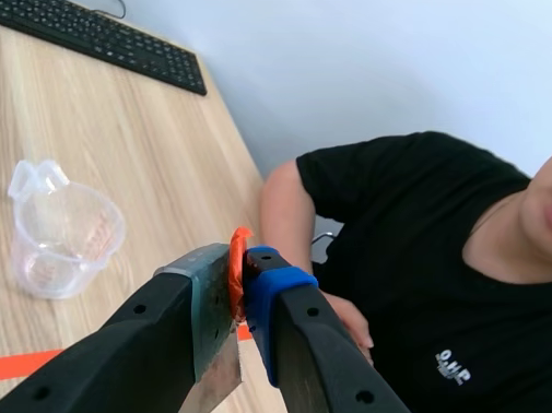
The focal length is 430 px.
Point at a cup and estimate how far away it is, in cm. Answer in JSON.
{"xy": [70, 229], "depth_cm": 43.7}
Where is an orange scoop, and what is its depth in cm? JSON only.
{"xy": [237, 244], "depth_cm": 12.4}
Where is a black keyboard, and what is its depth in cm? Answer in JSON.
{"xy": [40, 14], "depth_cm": 64.6}
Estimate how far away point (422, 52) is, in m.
0.825
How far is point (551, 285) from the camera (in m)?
0.537
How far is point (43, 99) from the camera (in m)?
0.566
